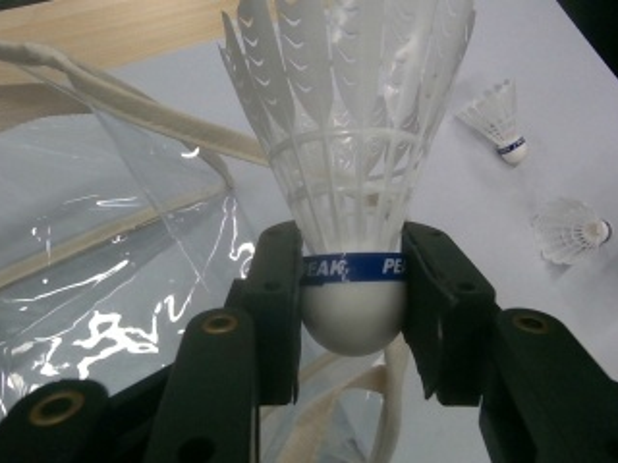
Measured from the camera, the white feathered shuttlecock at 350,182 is 8.8 centimetres away.
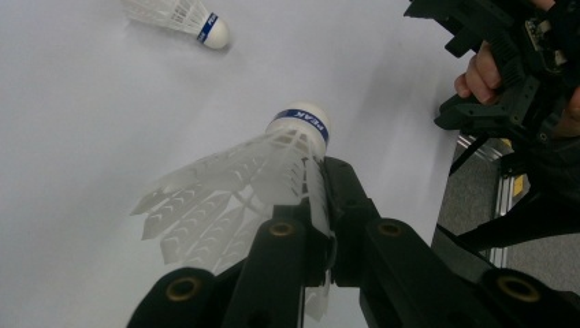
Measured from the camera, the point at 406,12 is 24.0 centimetres away.
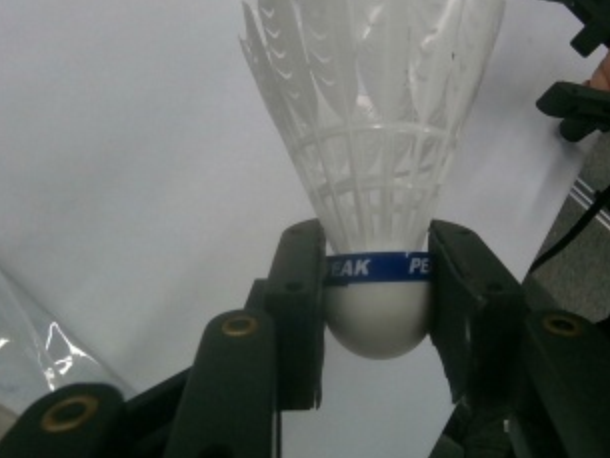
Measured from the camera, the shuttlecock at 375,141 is 8.3 centimetres away.
